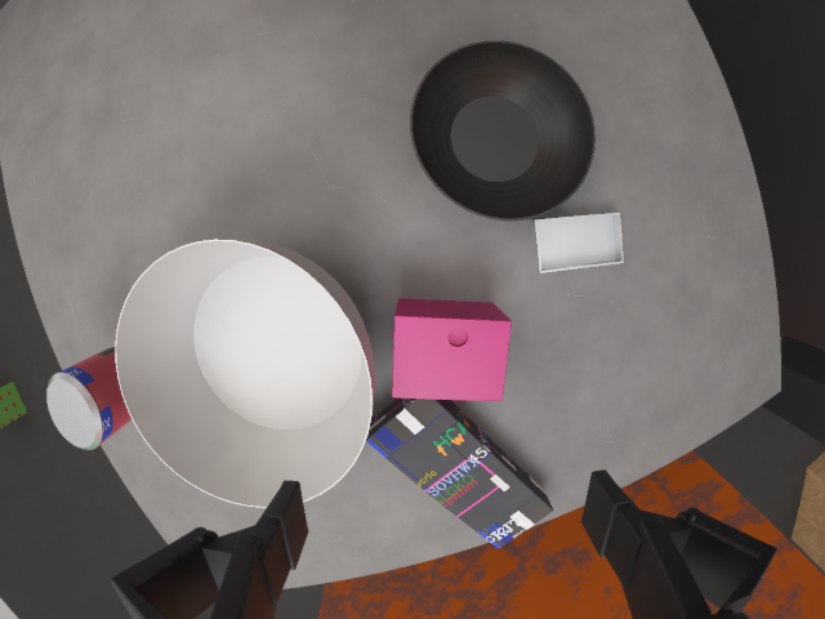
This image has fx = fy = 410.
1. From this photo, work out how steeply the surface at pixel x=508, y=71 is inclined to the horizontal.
Roughly 50°
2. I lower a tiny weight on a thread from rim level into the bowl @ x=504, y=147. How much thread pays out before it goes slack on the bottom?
Roughly 1.7 in
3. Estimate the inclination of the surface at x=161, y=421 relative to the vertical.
Roughly 5°
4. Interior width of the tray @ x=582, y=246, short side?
Roughly 1.6 in
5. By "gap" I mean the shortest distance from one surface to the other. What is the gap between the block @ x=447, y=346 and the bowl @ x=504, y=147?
Roughly 2.6 in
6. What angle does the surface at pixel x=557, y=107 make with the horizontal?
Roughly 50°
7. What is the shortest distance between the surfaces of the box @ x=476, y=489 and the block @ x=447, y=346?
Roughly 0.2 in
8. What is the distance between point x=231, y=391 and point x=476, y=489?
Roughly 9.4 in
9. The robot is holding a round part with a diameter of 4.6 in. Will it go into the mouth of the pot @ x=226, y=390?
Yes
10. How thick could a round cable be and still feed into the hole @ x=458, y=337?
Roughly 0.5 in
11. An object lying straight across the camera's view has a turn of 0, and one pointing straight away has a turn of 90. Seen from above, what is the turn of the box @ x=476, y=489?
Roughly 47°
